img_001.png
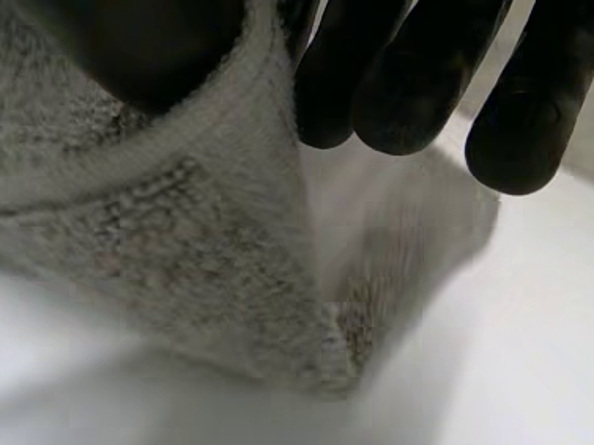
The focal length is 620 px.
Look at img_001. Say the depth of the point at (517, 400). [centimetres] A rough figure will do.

31

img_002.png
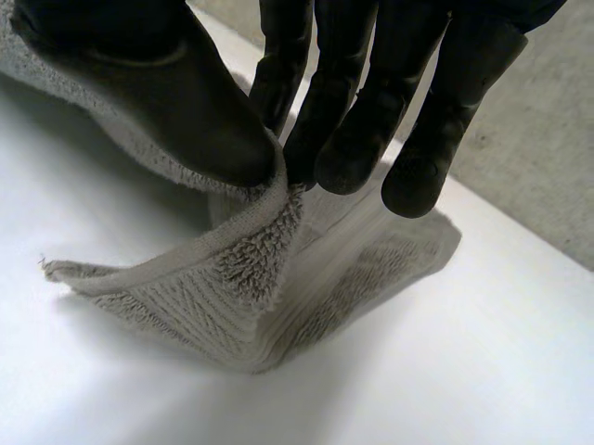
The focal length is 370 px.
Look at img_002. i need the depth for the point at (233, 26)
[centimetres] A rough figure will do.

81

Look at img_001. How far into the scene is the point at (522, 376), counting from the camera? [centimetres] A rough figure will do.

32

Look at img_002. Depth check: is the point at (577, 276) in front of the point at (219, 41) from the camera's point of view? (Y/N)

Y

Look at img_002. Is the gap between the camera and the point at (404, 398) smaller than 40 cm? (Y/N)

Y

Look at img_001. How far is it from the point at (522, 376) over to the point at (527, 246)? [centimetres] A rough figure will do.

12

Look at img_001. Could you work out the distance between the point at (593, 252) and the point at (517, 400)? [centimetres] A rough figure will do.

18

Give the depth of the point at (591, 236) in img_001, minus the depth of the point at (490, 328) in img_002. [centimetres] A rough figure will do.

10

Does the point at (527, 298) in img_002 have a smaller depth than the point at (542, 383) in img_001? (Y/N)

N

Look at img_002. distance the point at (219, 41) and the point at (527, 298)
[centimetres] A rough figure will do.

67

